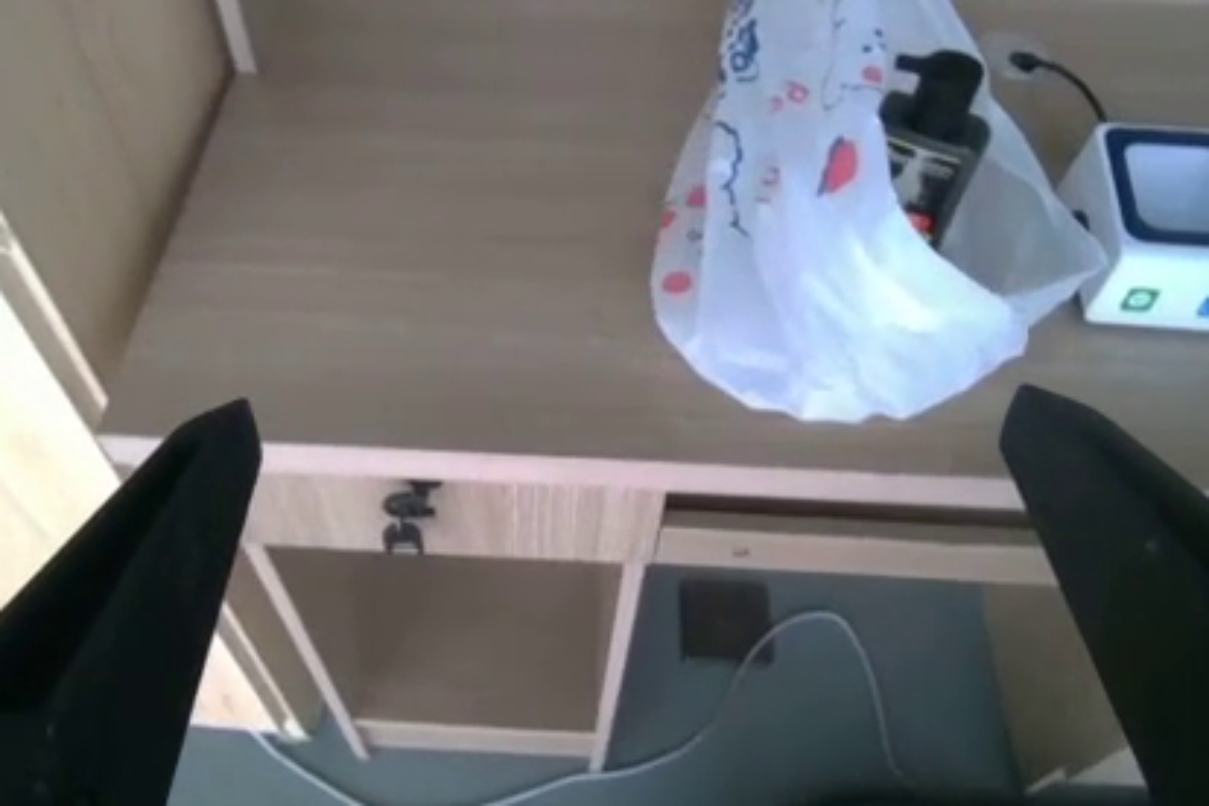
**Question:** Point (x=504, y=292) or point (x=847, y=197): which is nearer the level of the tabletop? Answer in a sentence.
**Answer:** Point (x=504, y=292) is lower.

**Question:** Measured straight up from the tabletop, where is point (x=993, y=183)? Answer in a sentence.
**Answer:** Its height is 0.047 meters.

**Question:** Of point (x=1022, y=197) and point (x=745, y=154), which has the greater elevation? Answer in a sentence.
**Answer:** Point (x=745, y=154) is higher.

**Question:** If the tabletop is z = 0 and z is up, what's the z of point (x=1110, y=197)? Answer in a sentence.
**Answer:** It's 0.058 meters up.

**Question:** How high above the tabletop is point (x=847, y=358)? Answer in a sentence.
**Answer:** Its height is 0.061 meters.

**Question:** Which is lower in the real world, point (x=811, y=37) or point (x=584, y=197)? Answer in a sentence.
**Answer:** Point (x=584, y=197) is lower.

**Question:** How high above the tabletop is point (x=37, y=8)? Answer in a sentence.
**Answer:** Its height is 0.152 meters.

